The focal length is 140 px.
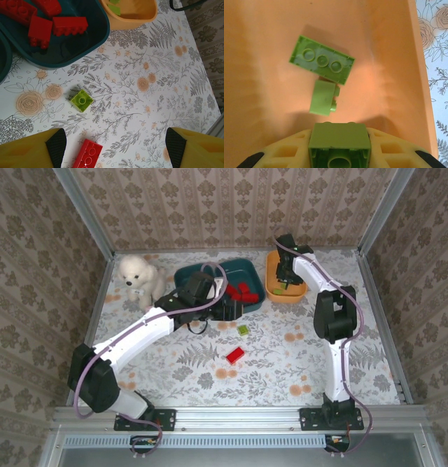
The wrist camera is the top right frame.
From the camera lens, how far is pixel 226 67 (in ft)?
0.387

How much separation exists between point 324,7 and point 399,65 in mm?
104

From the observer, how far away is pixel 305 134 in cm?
8.1

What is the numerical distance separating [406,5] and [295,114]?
5.78 inches

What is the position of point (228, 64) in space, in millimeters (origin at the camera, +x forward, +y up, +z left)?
(120, 17, 97)

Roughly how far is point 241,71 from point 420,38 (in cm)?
16.0

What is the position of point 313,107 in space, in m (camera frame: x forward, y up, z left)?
(0.127, -0.022, 0.021)

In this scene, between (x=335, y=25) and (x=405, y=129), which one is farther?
(x=335, y=25)

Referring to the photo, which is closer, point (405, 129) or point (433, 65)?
point (405, 129)

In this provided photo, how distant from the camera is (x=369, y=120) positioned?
161mm

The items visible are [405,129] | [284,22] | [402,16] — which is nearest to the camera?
[402,16]

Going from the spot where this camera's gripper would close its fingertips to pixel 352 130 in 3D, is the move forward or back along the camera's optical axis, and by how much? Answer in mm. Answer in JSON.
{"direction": "back", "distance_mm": 17}

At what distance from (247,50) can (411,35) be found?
0.157 meters

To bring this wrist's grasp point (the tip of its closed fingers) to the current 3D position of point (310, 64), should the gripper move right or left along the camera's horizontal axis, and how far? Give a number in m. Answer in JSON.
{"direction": "left", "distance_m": 0.030}

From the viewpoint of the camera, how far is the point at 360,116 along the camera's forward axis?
0.528 feet

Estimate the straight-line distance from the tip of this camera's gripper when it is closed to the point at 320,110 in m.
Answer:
0.040

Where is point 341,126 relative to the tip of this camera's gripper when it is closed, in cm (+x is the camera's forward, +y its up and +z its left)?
(-1.4, 1.1, -0.1)

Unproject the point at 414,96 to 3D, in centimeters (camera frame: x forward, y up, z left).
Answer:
(11.0, -1.0, -6.3)

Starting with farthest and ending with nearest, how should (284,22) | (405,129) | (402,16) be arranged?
(284,22), (405,129), (402,16)

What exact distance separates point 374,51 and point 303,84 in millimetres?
88

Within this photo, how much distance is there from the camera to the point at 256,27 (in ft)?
0.484

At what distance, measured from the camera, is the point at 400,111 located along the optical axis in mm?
135

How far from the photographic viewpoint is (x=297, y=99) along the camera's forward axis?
156 mm

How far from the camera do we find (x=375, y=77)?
0.518ft

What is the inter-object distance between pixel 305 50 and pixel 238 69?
6.6 centimetres

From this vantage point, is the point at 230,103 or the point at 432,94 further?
the point at 432,94

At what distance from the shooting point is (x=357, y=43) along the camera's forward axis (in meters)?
0.157
